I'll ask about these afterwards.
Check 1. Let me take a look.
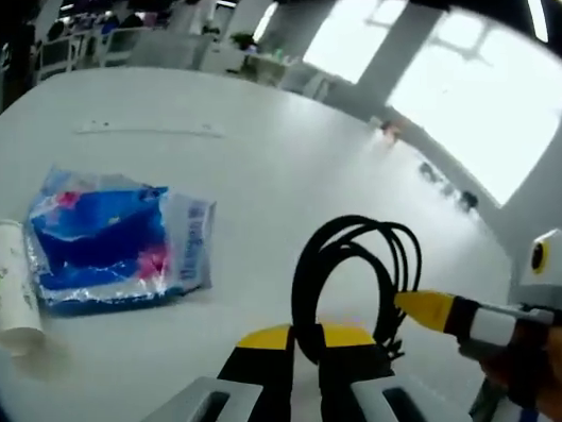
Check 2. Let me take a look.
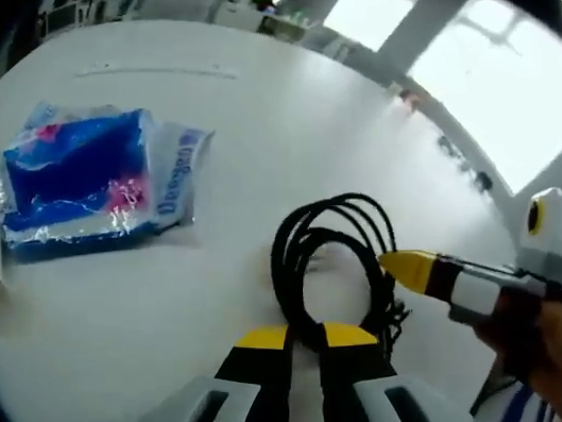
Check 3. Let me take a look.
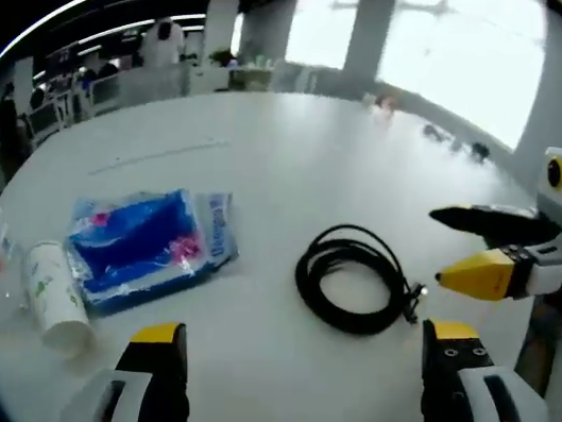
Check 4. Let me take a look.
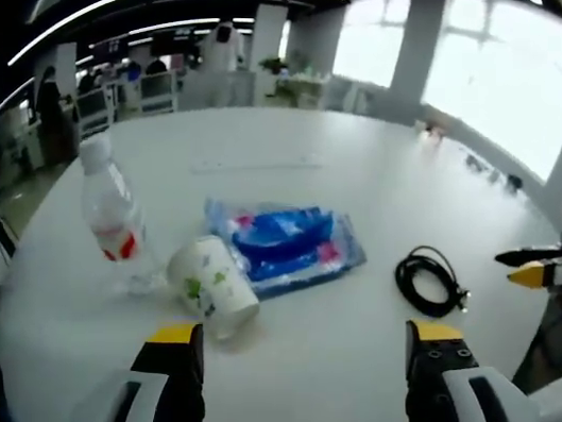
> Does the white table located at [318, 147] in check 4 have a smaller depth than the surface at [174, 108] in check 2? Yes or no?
no
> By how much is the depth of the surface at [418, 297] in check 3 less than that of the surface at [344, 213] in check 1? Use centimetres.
16.9 cm
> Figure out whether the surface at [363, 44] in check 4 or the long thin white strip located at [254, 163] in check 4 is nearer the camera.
the long thin white strip located at [254, 163] in check 4
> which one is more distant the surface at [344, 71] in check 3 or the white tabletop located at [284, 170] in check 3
the surface at [344, 71] in check 3
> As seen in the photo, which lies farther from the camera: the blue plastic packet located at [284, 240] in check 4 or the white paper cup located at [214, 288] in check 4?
the blue plastic packet
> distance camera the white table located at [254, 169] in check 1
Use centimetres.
34.3 cm
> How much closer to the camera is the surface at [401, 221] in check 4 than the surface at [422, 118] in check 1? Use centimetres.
151.9 cm
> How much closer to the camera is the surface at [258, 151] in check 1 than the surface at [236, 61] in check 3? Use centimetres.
226.4 cm
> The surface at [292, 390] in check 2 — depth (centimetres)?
10.5 cm
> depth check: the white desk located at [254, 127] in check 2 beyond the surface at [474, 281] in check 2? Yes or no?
yes
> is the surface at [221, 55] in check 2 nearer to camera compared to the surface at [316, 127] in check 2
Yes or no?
no
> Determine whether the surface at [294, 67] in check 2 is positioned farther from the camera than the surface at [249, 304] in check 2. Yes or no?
yes
